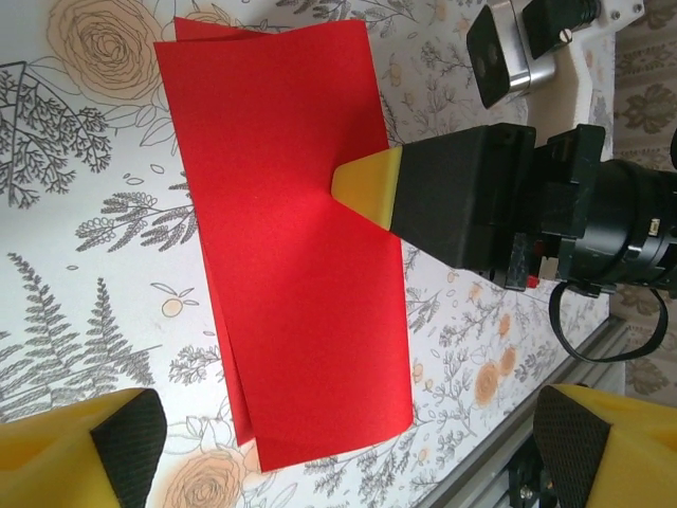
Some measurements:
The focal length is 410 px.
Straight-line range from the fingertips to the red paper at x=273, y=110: 14 cm.
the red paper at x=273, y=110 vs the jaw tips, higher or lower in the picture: Higher.
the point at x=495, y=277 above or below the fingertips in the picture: Above.
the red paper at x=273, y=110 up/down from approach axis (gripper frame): Up by 5 cm.
